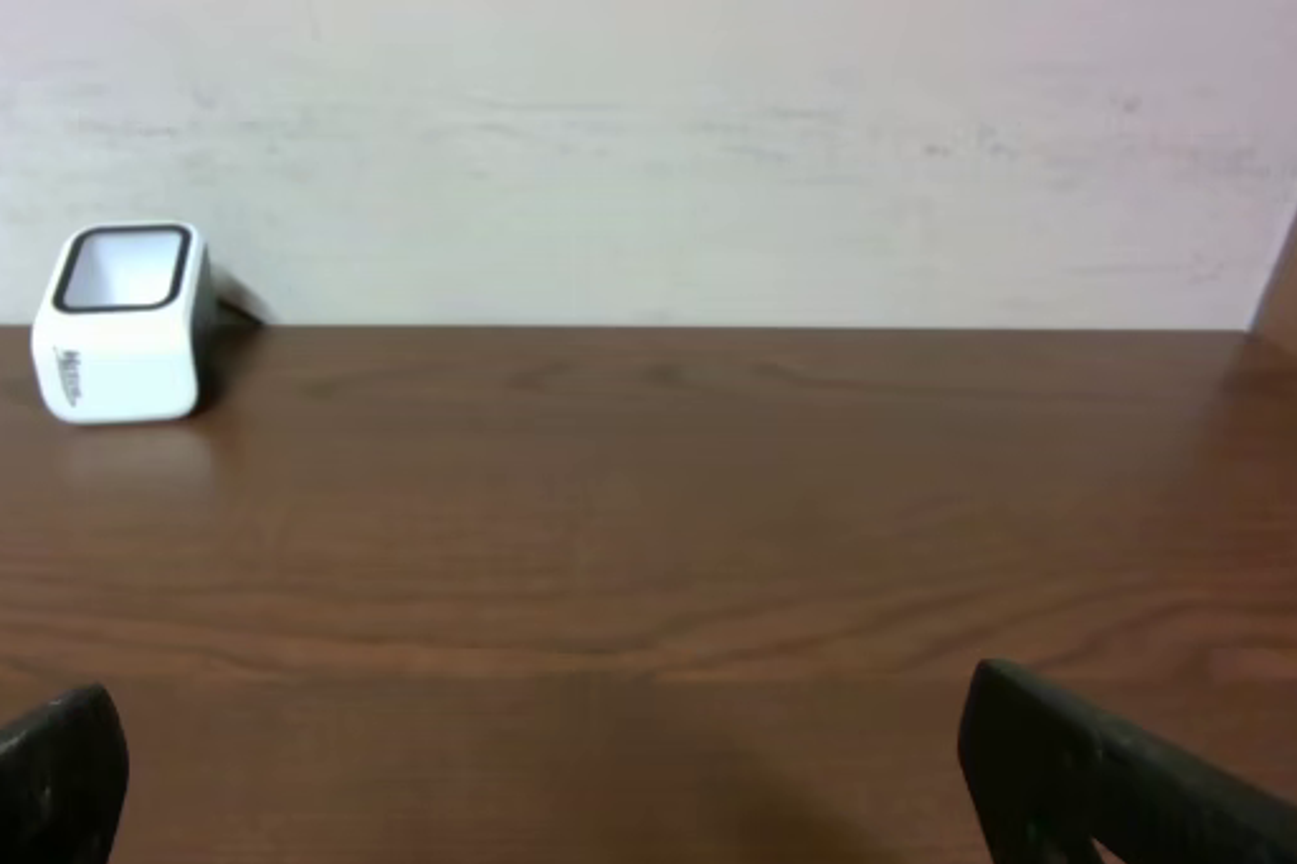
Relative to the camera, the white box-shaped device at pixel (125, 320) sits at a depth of 45 cm.
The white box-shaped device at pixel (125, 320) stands 8 cm high.
